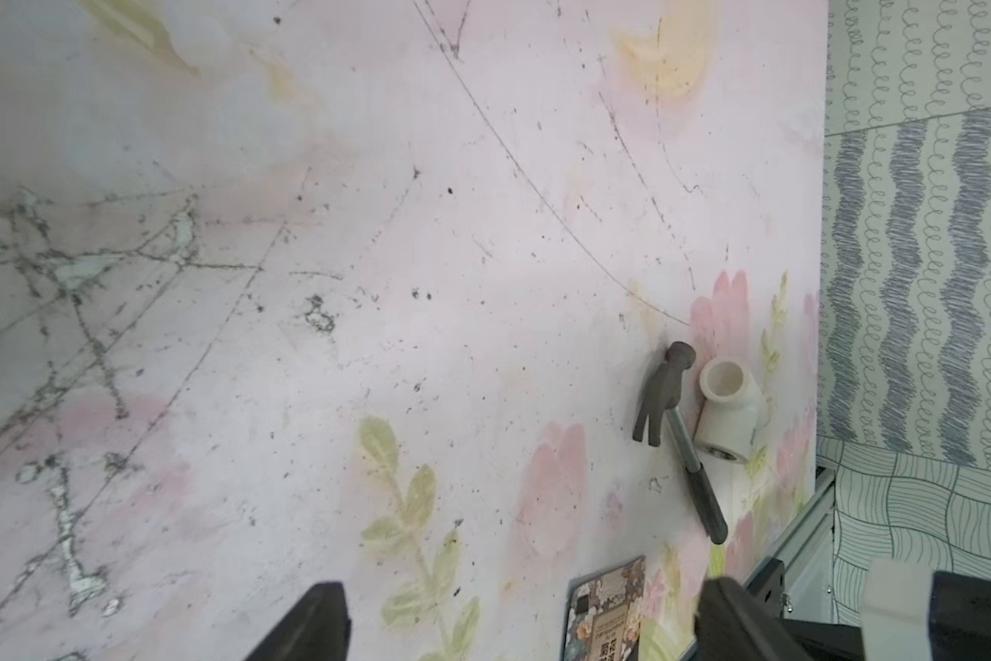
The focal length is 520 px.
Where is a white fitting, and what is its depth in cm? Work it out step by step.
Position in the image: (729, 389)
Edges: (703, 408), (762, 412)
Span in pixels = √((762 - 703)² + (412 - 408)²) = 59 px
True span ≈ 3.9 cm
Depth = focal length × true span / span in pixels = 520 × 3.9 / 59 = 34.4 cm
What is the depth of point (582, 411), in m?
0.28
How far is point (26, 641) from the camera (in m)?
0.13
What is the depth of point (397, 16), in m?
0.19
